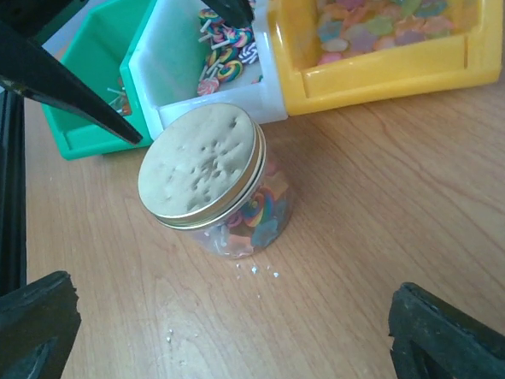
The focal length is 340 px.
Vertically, in the gripper's view, how far is the yellow bin at x=385, y=69 from the jaws' center line?
=> Up: 44 mm.
How far must I translate sideways so my jaws align with the closed silver metal lid at x=202, y=167?
=> Left: 20 mm.
Describe the move, relative to the hand, that would put the fingertips at the white bin at x=159, y=56.
=> Left: 69 mm, up: 42 mm and forward: 236 mm.
How far should you strafe to line up with the yellow bin at x=385, y=69?
=> Right: 89 mm.
